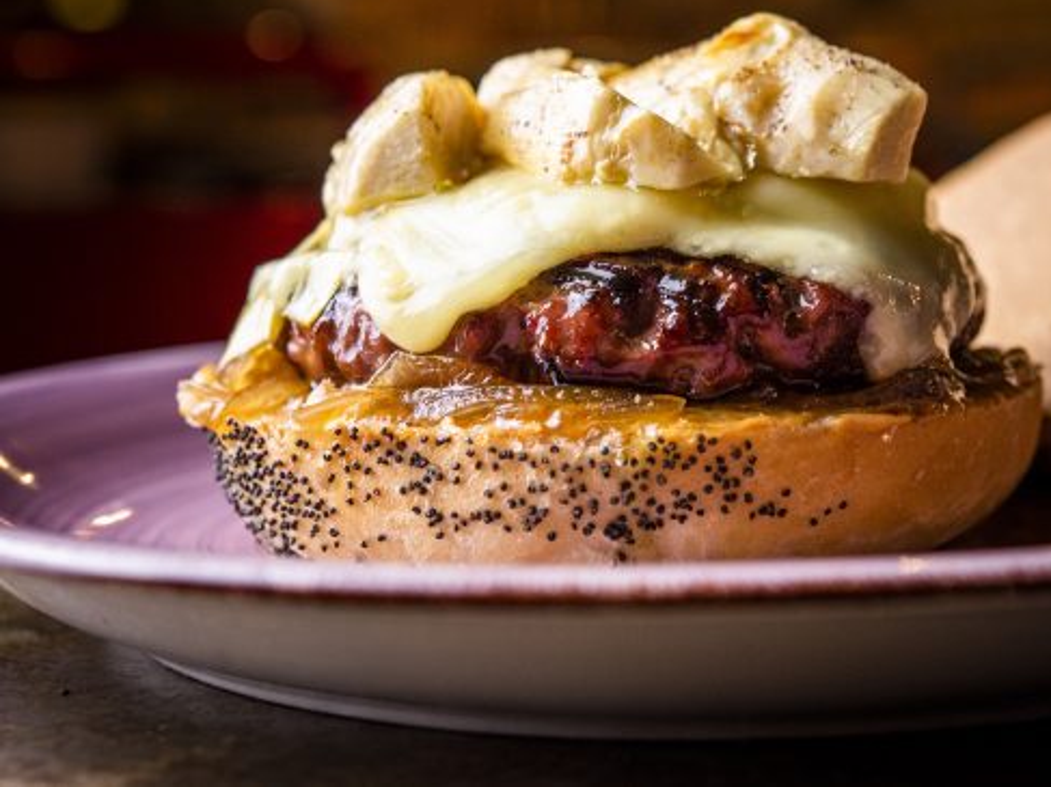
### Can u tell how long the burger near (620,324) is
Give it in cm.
about 10.3 cm

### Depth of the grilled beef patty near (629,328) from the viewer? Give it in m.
about 0.330 m

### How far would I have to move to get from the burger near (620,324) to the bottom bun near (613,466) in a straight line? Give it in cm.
about 1.8 cm

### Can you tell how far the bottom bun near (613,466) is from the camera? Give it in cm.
about 32.6 cm

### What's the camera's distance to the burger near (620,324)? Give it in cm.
about 33.0 cm

